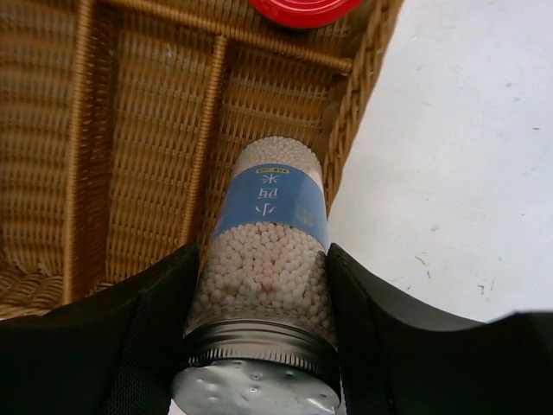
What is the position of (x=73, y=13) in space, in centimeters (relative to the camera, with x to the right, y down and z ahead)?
(-15.0, -14.7, 24.7)

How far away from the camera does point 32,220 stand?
0.314 meters

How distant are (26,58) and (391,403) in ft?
1.077

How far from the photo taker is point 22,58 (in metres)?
0.259

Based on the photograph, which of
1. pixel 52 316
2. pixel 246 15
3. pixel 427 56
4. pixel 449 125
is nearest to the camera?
pixel 52 316

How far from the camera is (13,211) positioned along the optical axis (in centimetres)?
30.9

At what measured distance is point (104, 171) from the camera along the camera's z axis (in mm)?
289

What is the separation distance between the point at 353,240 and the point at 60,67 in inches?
11.72

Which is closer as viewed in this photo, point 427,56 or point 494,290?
point 427,56

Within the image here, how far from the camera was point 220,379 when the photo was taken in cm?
9.8

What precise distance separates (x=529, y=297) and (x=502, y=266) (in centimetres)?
6.2

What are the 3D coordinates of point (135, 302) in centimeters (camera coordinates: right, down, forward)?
(-3.5, 2.2, 8.4)

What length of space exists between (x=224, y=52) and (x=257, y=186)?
0.108m

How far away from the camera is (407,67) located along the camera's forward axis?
27.9cm

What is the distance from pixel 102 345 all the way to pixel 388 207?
0.303 metres

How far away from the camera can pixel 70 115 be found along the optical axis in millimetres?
277

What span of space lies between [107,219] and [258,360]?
27.2 cm

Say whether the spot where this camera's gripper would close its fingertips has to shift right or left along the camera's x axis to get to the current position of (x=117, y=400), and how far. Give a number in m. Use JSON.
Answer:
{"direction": "left", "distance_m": 0.030}

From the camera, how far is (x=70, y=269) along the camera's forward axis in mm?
276

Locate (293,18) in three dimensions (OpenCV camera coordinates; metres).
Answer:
(0.007, -0.080, 0.138)

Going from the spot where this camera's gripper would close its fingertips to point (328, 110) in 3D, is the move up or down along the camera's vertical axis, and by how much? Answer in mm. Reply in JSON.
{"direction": "up", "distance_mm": 97}

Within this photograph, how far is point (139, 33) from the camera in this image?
0.255 meters

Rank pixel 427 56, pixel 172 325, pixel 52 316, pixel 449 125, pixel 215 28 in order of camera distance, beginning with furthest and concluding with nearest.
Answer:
pixel 449 125
pixel 427 56
pixel 215 28
pixel 172 325
pixel 52 316

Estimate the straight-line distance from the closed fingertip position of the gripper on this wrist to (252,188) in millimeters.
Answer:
33

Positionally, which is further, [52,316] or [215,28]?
[215,28]

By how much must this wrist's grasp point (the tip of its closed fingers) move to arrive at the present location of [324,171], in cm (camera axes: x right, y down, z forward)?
(4.1, -4.7, 9.9)

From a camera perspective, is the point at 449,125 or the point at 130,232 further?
the point at 130,232
